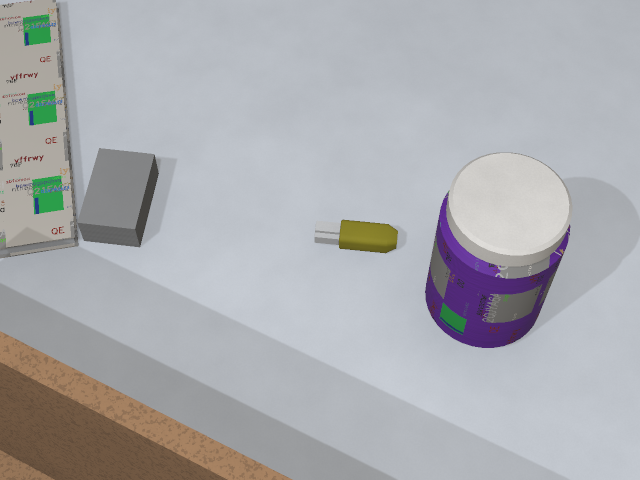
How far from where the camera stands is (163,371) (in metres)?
0.588

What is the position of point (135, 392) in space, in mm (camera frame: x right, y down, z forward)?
(-103, 85, 581)

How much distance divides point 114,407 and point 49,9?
403 millimetres

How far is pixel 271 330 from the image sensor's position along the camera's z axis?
1.973ft

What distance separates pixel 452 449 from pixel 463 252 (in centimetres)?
11.5

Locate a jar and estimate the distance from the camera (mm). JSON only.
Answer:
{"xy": [497, 248], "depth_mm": 506}

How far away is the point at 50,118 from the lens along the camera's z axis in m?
0.666

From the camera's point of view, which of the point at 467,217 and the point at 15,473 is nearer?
the point at 467,217

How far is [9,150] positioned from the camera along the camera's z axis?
0.653 m

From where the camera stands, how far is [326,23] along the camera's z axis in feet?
2.376

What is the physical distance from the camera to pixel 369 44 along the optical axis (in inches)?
28.12

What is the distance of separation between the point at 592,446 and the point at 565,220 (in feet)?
0.443

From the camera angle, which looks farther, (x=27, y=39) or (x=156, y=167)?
(x=27, y=39)

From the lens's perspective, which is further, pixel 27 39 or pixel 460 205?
pixel 27 39

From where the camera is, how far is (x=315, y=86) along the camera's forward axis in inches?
27.36

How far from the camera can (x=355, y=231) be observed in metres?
0.620

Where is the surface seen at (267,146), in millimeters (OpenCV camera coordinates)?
(-34, -60, 669)

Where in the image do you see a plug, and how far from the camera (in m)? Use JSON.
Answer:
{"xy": [357, 235], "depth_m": 0.619}

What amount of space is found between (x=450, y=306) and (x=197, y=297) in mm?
150
